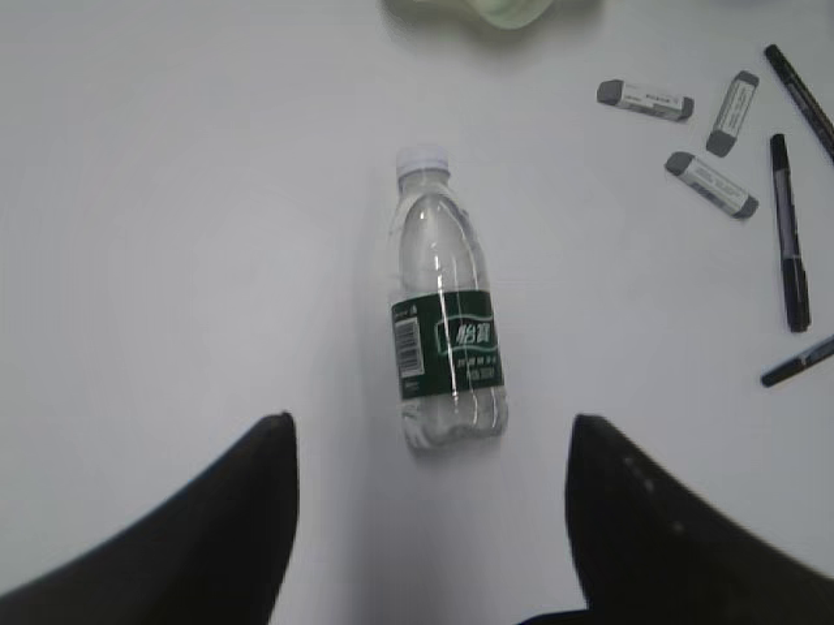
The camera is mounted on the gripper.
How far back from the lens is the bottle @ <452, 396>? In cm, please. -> 33.9 cm
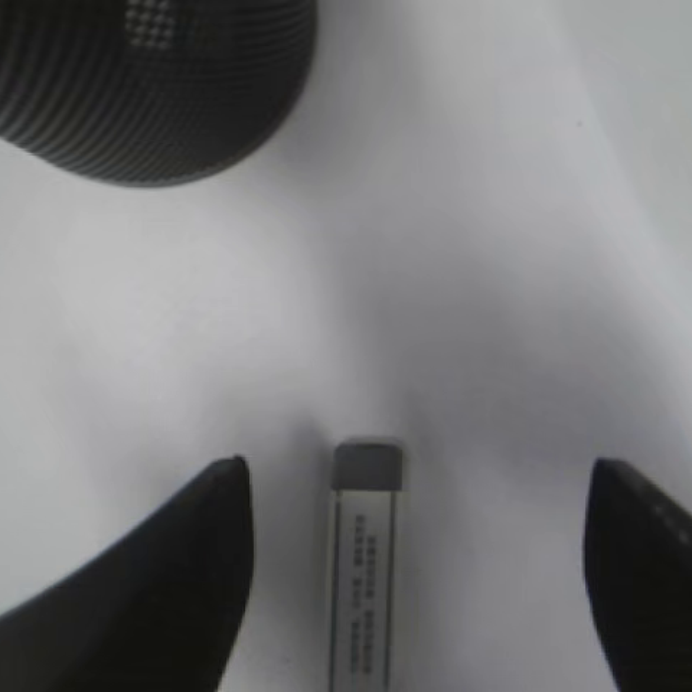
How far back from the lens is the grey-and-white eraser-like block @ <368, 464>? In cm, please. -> 15.4 cm
